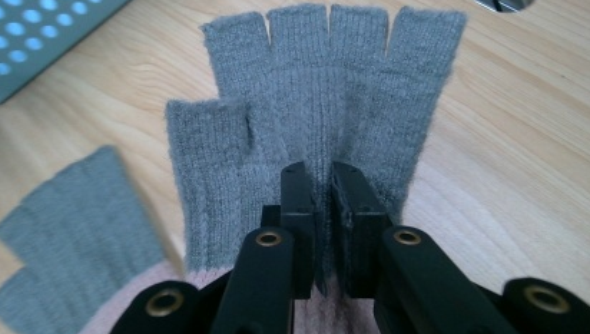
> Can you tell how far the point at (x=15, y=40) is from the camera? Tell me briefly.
The point at (x=15, y=40) lies at roughly 9.1 in from the camera.
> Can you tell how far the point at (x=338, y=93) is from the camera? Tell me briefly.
The point at (x=338, y=93) lies at roughly 3.9 in from the camera.
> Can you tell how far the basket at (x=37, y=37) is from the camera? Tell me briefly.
The basket at (x=37, y=37) lies at roughly 9.5 in from the camera.
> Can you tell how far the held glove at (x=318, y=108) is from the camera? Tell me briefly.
The held glove at (x=318, y=108) lies at roughly 3.9 in from the camera.
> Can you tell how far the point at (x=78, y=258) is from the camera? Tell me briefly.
The point at (x=78, y=258) lies at roughly 7.8 in from the camera.
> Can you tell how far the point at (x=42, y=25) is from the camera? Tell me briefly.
The point at (x=42, y=25) lies at roughly 9.3 in from the camera.
